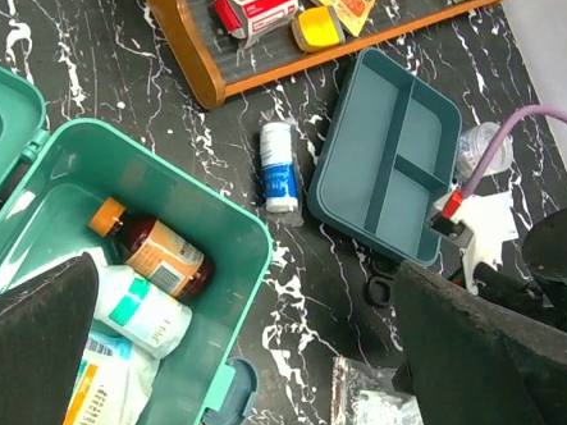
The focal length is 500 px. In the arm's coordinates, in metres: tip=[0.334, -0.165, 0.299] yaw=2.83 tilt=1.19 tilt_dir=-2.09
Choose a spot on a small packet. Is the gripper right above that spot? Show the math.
Small packet: pixel (375, 419)
Where the gripper would land: (84, 315)
Gap right in the image ≈ 0.272 m
Gap up in the image ≈ -0.088 m
Image right, in the arm's axes = (cos(yaw), sin(yaw)) = (cos(2.83), sin(2.83)) = (-0.952, 0.307)
Image up, in the arm's axes = (-sin(yaw), cos(yaw)) = (-0.307, -0.952)
Move = gap right * image right + gap up * image up = 0.272 * (-0.952, 0.307) + (-0.088) * (-0.307, -0.952) = (-0.232, 0.167) m
New position = tip + move = (0.334, -0.165) + (-0.232, 0.167) = (0.102, 0.002) m
Length of the move = sqrt((-0.232)^2 + 0.167^2) = 0.286 m
Lined up (within 0.02 m)? 0.286 >= 0.02, so no
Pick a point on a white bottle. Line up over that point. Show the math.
White bottle: pixel (133, 307)
Where the gripper would land: (84, 315)
Gap right in the image ≈ 0.027 m
Gap up in the image ≈ 0.004 m
Image right, in the arm's axes = (cos(yaw), sin(yaw)) = (cos(2.83), sin(2.83)) = (-0.952, 0.307)
Image up, in the arm's axes = (-sin(yaw), cos(yaw)) = (-0.307, -0.952)
Move = gap right * image right + gap up * image up = 0.027 * (-0.952, 0.307) + 0.004 * (-0.307, -0.952) = (-0.027, 0.004) m
New position = tip + move = (0.334, -0.165) + (-0.027, 0.004) = (0.307, -0.161) m
Length of the move = sqrt((-0.027)^2 + 0.004^2) = 0.027 m
Lined up to begin with (within 0.02 m)? 0.027 >= 0.02, so no
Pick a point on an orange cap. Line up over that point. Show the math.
Orange cap: pixel (105, 218)
Where the gripper would land: (84, 315)
Gap right in the image ≈ 0.004 m
Gap up in the image ≈ 0.070 m
Image right, in the arm's axes = (cos(yaw), sin(yaw)) = (cos(2.83), sin(2.83)) = (-0.952, 0.307)
Image up, in the arm's axes = (-sin(yaw), cos(yaw)) = (-0.307, -0.952)
Move = gap right * image right + gap up * image up = 0.004 * (-0.952, 0.307) + 0.070 * (-0.307, -0.952) = (-0.025, -0.065) m
New position = tip + move = (0.334, -0.165) + (-0.025, -0.065) = (0.309, -0.230) m
Length of the move = sqrt((-0.025)^2 + (-0.065)^2) = 0.070 m
Lined up to begin with (within 0.02 m)? 0.070 >= 0.02, so no
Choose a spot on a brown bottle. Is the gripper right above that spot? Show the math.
Brown bottle: pixel (159, 254)
Where the gripper would land: (84, 315)
Gap right in the image ≈ 0.044 m
Gap up in the image ≈ 0.046 m
Image right, in the arm's axes = (cos(yaw), sin(yaw)) = (cos(2.83), sin(2.83)) = (-0.952, 0.307)
Image up, in the arm's axes = (-sin(yaw), cos(yaw)) = (-0.307, -0.952)
Move = gap right * image right + gap up * image up = 0.044 * (-0.952, 0.307) + 0.046 * (-0.307, -0.952) = (-0.056, -0.030) m
New position = tip + move = (0.334, -0.165) + (-0.056, -0.030) = (0.278, -0.195) m
Length of the move = sqrt((-0.056)^2 + (-0.030)^2) = 0.064 m
Lined up (within 0.02 m)? 0.064 >= 0.02, so no
